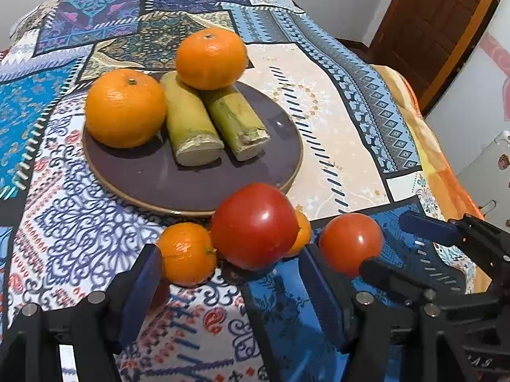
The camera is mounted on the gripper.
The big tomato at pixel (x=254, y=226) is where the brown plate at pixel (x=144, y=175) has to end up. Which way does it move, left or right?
Right

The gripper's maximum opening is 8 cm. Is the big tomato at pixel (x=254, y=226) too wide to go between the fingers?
No

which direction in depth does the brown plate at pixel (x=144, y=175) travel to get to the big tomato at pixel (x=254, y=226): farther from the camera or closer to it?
Closer

